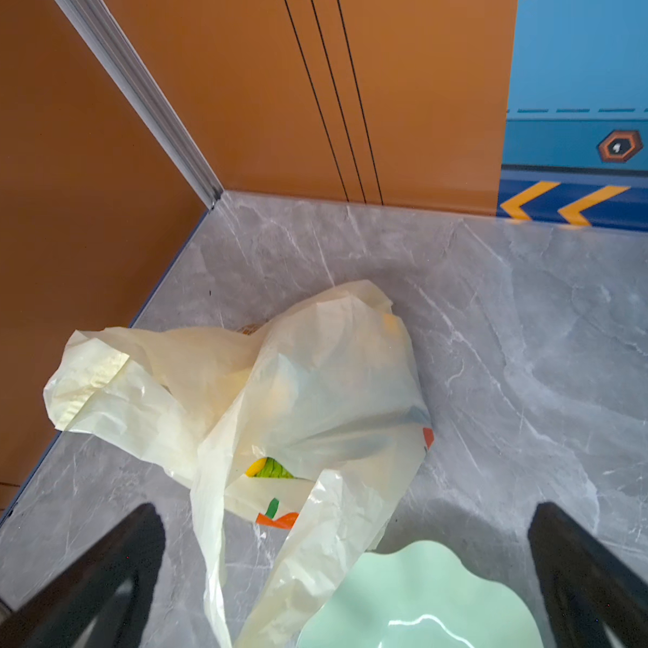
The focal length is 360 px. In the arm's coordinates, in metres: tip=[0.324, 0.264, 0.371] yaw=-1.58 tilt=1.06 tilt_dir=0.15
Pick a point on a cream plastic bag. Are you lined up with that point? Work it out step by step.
Cream plastic bag: at (304, 392)
Spot straight below the gripper: (433, 551)
Error right in the picture ~ -0.079 m
Error up in the picture ~ 0.100 m
Picture right, in the arm's axes = (cos(yaw), sin(yaw)) = (cos(-1.58), sin(-1.58)) = (-0.009, -1.000)
Picture up, in the arm's axes = (-sin(yaw), cos(yaw)) = (1.000, -0.009)
Move = error right * picture right + error up * picture up = -0.079 * (-0.009, -1.000) + 0.100 * (1.000, -0.009) = (0.101, 0.078) m
Target = tip + move = (0.324, 0.264) + (0.101, 0.078) = (0.425, 0.342) m
Distance to move = sqrt(0.101**2 + 0.078**2) = 0.128 m
Lined up (within 0.02 m)? 0.128 >= 0.02, so no
